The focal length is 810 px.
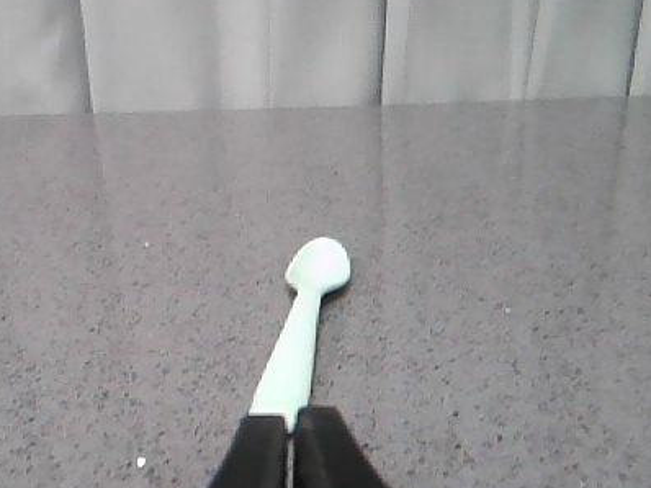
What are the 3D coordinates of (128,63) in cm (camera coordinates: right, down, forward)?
(-18.1, -16.5, 74.1)

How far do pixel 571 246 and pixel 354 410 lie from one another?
20.0 centimetres

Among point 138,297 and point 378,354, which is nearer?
point 378,354

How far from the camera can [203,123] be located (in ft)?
2.326

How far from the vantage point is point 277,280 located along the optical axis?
42.4cm

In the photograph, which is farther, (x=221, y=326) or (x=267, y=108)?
(x=267, y=108)

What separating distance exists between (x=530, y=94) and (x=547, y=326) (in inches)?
17.17

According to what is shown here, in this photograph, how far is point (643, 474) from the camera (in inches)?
11.21

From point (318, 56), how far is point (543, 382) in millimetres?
481

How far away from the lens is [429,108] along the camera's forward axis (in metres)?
0.743

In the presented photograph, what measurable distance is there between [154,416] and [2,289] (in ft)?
0.501

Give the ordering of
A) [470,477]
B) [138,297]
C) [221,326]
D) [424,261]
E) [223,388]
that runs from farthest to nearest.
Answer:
[424,261], [138,297], [221,326], [223,388], [470,477]

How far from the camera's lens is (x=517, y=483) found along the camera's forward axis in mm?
280

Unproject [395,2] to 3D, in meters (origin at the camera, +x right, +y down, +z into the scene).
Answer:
(0.060, -0.212, 0.725)

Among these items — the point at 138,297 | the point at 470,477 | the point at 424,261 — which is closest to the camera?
the point at 470,477

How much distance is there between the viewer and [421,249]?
459mm

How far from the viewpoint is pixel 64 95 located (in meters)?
0.750

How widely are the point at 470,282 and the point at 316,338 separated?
0.096m

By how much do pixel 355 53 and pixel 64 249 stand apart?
1.245 ft

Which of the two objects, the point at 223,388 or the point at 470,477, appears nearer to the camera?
the point at 470,477

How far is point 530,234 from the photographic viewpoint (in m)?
0.478

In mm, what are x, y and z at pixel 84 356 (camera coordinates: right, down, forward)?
(-108, 50, 357)

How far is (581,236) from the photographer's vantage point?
47.4cm
